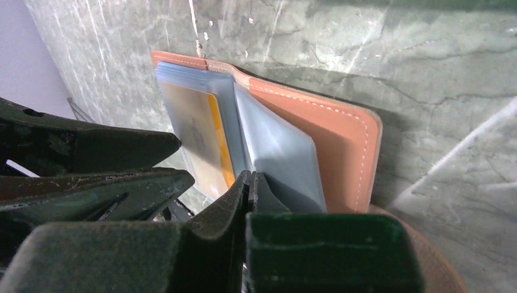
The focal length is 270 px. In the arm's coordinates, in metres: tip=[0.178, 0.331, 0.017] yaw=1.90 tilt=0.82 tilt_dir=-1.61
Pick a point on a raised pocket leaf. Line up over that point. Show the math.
Raised pocket leaf: at (280, 152)
Going straight down, the gripper lands at: (264, 170)
Error right in the picture ≈ 0.024 m
Error up in the picture ≈ 0.032 m
Picture right, in the arm's axes = (cos(yaw), sin(yaw)) = (cos(1.90), sin(1.90)) = (-0.323, 0.946)
Picture up, in the arm's axes = (-sin(yaw), cos(yaw)) = (-0.946, -0.323)
Move = error right × picture right + error up × picture up = 0.024 × (-0.323, 0.946) + 0.032 × (-0.946, -0.323) = (-0.038, 0.012) m
Target = tip + move = (0.178, 0.331) + (-0.038, 0.012) = (0.140, 0.343) m
Length of the move = √((-0.038)² + 0.012²) = 0.040 m
Lined up already (within 0.02 m)? 0.040 ≥ 0.02, so no
